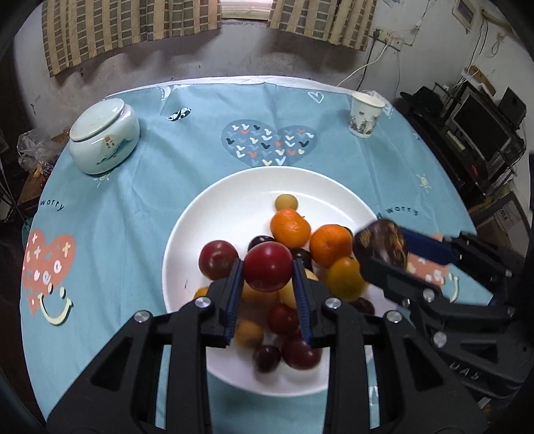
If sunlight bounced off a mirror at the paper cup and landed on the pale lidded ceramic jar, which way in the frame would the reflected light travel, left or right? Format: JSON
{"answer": "left"}
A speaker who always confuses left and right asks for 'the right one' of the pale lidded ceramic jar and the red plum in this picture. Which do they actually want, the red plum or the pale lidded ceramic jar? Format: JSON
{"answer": "the pale lidded ceramic jar"}
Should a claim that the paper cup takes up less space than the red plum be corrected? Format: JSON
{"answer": "yes"}
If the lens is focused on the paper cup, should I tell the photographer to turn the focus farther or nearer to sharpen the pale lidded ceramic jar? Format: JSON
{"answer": "nearer"}
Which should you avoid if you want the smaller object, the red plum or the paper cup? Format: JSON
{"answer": "the paper cup"}
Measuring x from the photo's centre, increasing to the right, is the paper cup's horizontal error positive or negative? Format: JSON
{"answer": "positive"}
